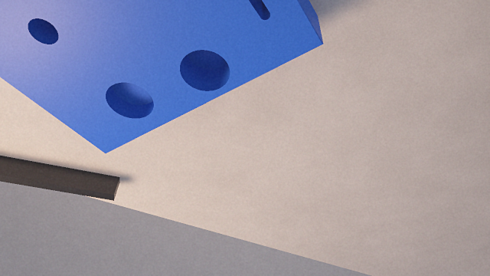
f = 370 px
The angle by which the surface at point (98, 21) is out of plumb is 90 deg.
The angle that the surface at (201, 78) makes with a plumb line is 0 deg.
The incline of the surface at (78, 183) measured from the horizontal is 90 deg.
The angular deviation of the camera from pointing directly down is 47 deg.
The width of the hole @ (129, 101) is 3 cm.
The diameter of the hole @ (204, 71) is 3 cm.
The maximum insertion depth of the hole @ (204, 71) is 2 cm.
